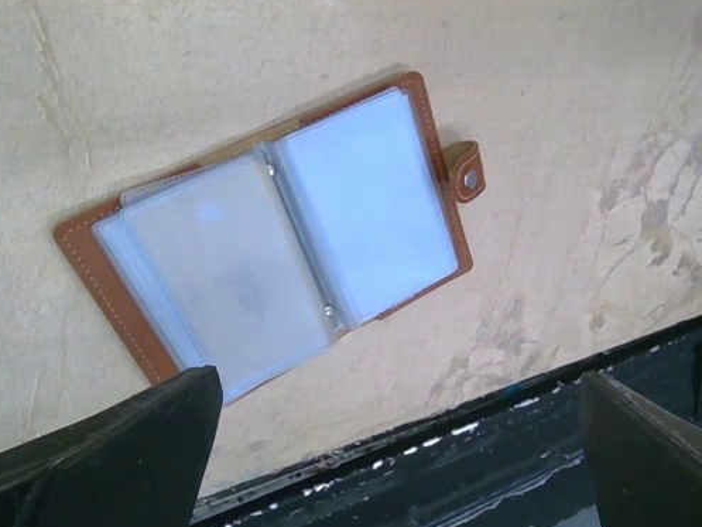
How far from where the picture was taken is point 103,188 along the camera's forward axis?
0.783ft

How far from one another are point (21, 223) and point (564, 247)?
10.41 inches

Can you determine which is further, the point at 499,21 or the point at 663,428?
the point at 499,21

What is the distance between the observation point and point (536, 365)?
1.188ft

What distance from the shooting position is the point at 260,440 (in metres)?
0.300

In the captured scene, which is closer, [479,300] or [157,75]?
[157,75]

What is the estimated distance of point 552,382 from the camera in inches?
14.76

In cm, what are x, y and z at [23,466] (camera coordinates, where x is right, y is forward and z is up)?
(-4.5, 8.9, -2.8)

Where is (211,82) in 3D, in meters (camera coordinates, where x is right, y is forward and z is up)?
(-0.052, 0.242, 0.069)

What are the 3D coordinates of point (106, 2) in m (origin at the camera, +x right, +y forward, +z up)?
(-0.082, 0.221, 0.089)

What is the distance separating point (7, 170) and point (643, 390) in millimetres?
393

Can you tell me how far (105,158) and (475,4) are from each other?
171 mm

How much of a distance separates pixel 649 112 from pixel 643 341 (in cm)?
16.1

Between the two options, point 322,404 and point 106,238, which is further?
point 322,404

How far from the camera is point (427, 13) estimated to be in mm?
267

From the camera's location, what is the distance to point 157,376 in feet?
0.860

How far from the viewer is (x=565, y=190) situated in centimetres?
32.9

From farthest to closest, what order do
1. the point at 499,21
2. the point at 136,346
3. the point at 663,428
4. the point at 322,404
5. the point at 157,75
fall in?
the point at 322,404, the point at 499,21, the point at 136,346, the point at 157,75, the point at 663,428

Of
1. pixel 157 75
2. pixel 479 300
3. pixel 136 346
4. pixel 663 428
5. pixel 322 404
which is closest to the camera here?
pixel 663 428

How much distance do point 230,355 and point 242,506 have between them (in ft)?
0.292

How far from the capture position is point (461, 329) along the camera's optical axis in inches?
12.97

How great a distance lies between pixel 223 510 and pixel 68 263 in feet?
0.465

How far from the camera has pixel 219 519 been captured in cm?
30.2
